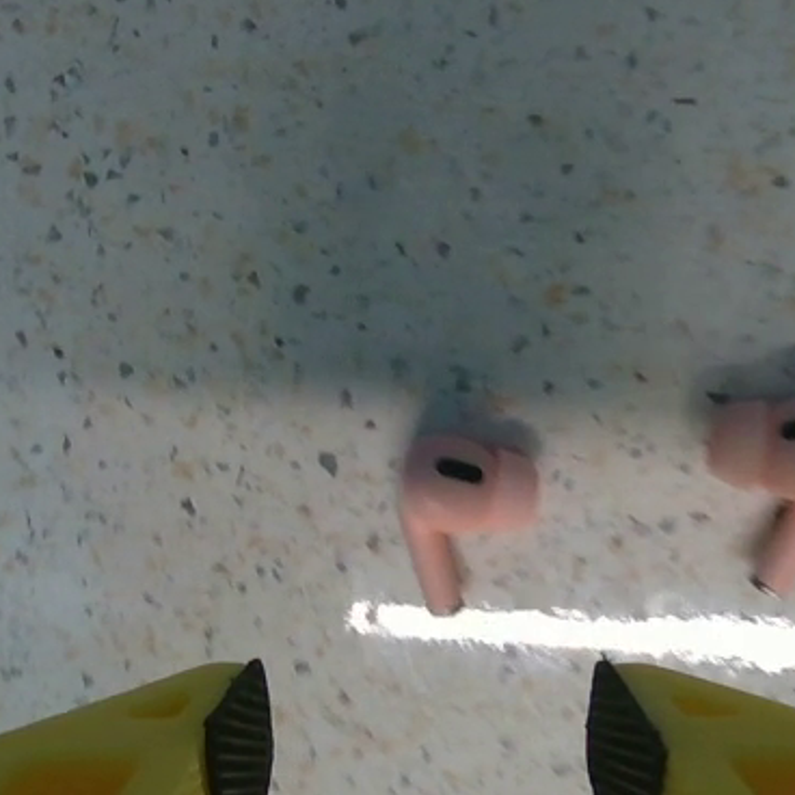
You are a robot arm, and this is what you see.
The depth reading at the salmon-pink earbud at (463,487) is 5 inches.
